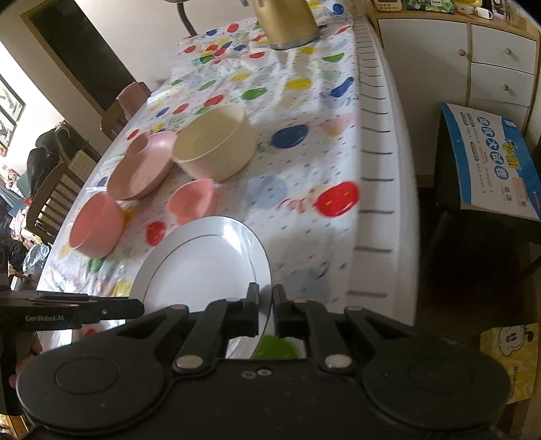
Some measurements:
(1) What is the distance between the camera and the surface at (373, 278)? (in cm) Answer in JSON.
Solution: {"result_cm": 19.1}
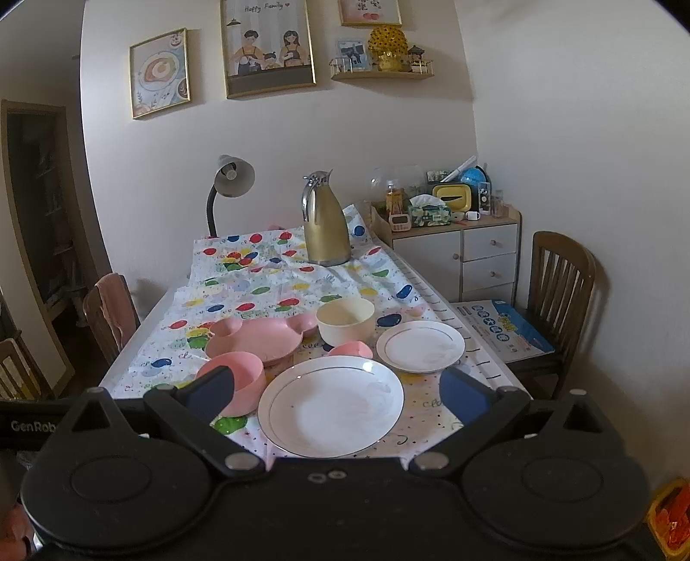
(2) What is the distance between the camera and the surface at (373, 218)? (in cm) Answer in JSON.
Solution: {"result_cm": 125.4}
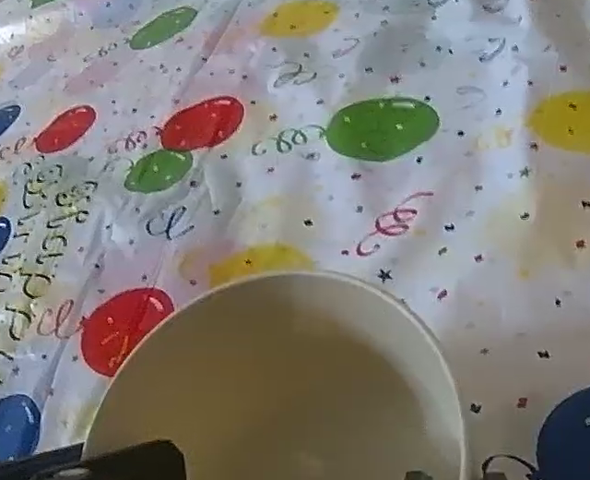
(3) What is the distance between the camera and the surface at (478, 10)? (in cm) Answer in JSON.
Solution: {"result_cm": 35.5}
